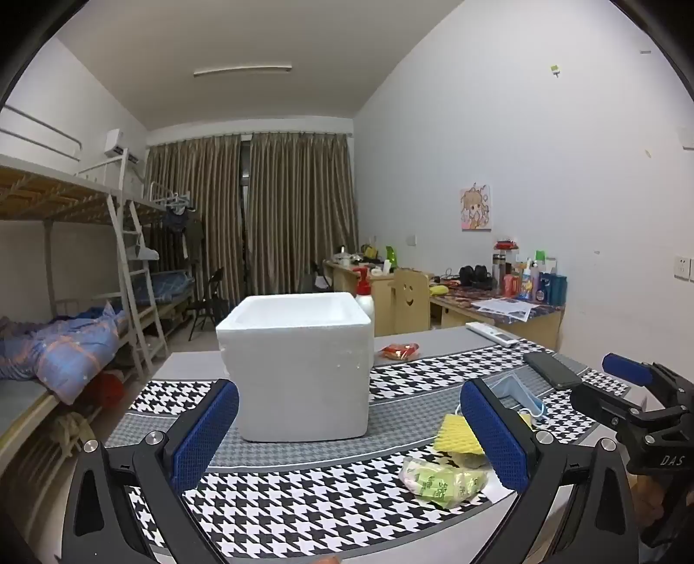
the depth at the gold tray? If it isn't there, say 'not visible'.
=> not visible
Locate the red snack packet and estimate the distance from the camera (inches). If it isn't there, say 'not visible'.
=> (399, 349), 22.2 in
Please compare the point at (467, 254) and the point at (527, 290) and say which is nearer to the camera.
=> the point at (527, 290)
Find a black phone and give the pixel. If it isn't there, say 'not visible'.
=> (551, 369)
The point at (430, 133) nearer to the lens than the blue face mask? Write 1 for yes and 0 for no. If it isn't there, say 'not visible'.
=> 0
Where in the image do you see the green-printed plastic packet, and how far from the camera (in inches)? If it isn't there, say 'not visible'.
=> (443, 477), 8.5 in
